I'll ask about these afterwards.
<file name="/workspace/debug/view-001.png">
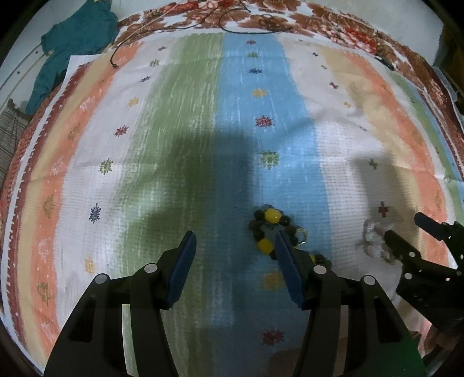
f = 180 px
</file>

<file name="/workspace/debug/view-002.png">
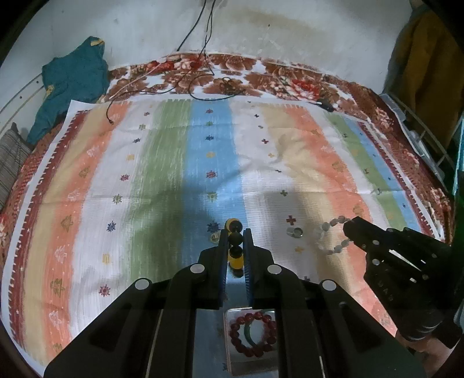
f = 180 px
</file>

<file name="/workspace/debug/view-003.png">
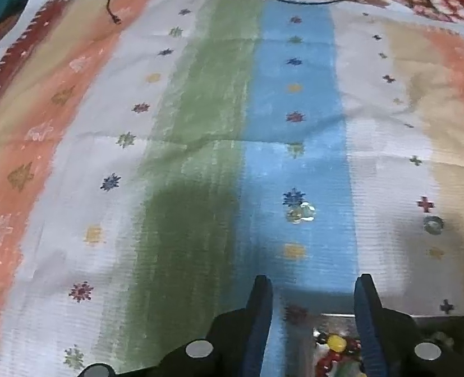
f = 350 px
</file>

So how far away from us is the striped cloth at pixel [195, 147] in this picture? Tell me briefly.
Approximately 14.6 in.

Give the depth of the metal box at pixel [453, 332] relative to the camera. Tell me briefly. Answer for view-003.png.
That's 8.0 in.

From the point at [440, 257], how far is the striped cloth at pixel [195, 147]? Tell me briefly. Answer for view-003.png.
It comes to 11.1 in.

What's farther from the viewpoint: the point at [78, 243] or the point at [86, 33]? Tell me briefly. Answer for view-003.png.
The point at [86, 33] is farther.

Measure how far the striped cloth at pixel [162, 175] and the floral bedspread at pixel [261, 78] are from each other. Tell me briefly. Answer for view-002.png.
Close to 24.2 in.

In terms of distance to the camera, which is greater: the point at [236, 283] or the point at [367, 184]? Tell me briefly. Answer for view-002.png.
I think the point at [367, 184].

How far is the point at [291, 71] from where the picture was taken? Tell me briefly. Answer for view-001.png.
Looks like 9.6 in.

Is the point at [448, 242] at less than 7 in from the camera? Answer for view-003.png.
no

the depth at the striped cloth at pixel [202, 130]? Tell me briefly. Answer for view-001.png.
The depth is 7.6 in.

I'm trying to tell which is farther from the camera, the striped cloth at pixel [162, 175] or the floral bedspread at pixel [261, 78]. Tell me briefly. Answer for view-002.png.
The floral bedspread is the farther one.

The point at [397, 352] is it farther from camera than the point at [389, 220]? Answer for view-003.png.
no

